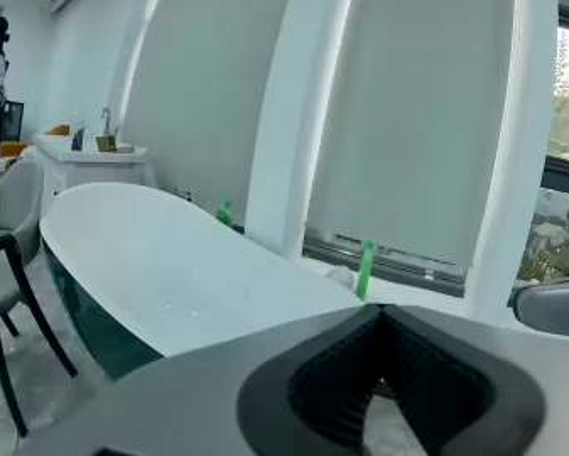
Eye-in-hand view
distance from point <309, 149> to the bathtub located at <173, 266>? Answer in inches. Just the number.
32.6

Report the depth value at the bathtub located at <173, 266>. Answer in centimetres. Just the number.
125.1

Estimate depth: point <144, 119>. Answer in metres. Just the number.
1.726

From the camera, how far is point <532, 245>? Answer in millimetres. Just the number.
882

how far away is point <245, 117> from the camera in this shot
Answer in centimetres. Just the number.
126.6

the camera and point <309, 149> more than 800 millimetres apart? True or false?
true

